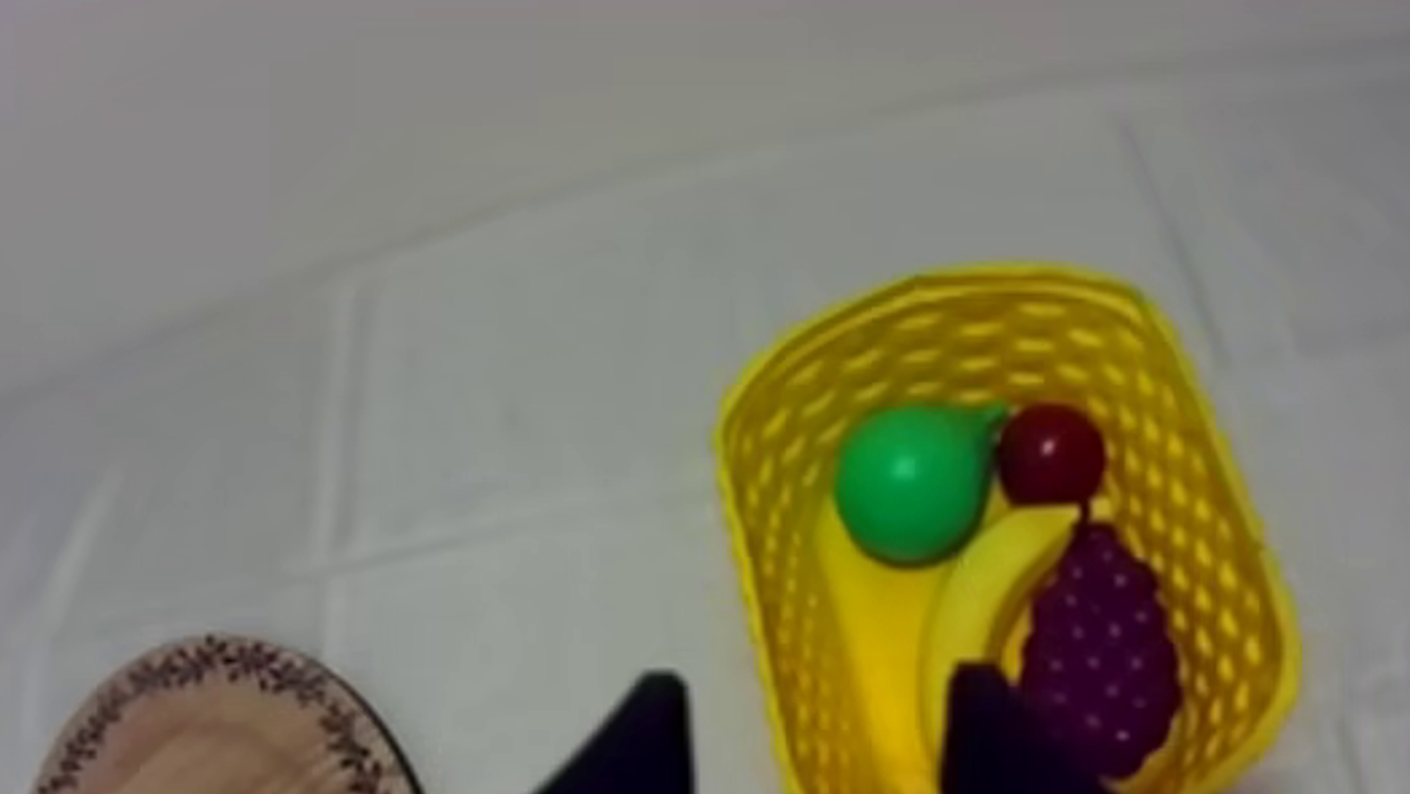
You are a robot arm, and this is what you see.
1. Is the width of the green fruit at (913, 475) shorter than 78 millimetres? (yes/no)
yes
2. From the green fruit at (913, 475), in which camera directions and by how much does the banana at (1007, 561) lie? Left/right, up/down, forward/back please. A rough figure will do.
37 millimetres right, 34 millimetres down, 2 millimetres back
